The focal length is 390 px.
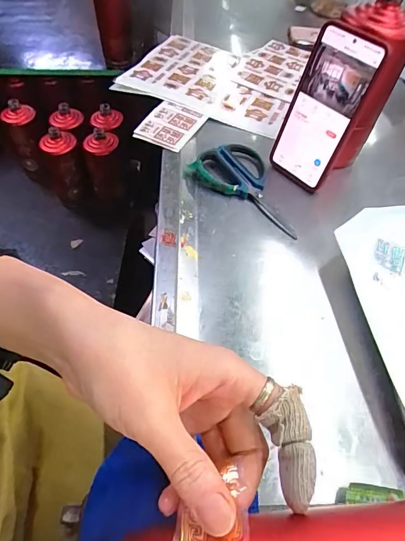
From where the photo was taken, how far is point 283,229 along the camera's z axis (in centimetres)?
45.0

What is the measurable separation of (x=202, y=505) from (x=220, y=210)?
13.29 inches

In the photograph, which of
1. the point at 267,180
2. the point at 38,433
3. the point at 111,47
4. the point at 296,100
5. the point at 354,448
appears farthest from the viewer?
the point at 111,47

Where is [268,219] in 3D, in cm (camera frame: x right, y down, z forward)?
(7.7, -6.0, 45.5)

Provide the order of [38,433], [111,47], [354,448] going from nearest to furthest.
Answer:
[354,448] → [38,433] → [111,47]

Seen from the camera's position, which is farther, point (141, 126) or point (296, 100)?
point (141, 126)

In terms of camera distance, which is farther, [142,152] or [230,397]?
[142,152]

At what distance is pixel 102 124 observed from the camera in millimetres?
932

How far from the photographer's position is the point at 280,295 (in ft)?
1.28

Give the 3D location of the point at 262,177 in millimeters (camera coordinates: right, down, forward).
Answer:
(74, -114, 479)

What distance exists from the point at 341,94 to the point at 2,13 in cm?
125.4

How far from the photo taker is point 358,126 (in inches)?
18.39

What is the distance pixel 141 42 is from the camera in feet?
3.11

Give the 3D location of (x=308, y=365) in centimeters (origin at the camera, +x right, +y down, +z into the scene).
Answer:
(9.6, 8.7, 35.2)

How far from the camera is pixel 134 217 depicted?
1210 mm

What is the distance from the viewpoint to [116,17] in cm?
91.9

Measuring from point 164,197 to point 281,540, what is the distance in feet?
1.19

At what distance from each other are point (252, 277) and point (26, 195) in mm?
847

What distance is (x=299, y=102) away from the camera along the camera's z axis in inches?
18.21

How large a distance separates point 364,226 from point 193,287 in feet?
0.63

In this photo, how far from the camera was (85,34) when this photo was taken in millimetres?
1113

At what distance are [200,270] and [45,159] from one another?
73.4 cm

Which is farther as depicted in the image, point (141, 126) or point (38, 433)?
point (141, 126)
